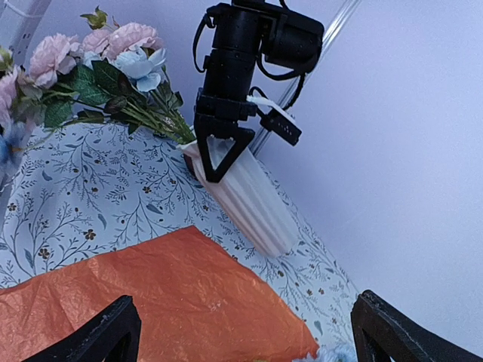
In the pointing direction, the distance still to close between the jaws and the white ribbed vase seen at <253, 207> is 24 centimetres.
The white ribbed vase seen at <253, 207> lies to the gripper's right.
